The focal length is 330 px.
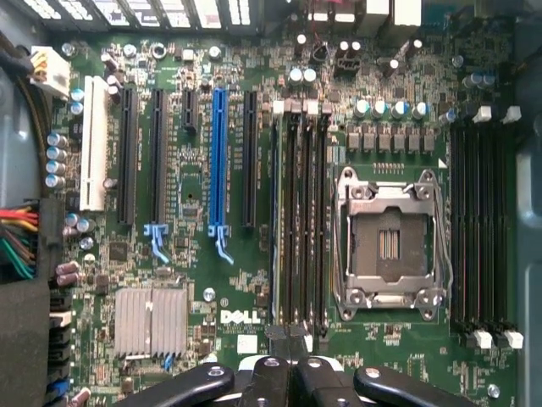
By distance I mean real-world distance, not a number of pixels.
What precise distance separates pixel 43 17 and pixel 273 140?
0.559 feet

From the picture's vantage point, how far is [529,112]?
0.226 m

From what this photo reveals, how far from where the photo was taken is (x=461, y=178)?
23.1 centimetres

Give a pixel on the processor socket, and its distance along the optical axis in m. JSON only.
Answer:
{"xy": [389, 247], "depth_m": 0.229}

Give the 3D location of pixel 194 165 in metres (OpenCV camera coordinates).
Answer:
(-0.052, -0.029, 0.230)

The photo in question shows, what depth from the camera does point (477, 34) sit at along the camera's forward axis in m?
0.239

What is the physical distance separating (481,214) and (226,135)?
186 mm

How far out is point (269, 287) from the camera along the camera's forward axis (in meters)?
0.226

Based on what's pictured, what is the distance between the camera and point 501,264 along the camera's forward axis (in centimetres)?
23.0

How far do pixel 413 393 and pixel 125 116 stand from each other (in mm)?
220

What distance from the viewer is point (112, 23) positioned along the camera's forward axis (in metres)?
0.224

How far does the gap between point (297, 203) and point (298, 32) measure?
0.121m

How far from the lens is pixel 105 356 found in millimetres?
223

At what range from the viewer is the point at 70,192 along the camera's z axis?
0.223 meters

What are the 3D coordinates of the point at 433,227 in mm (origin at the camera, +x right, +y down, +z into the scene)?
(113, 14, 230)

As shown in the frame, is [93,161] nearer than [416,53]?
Yes
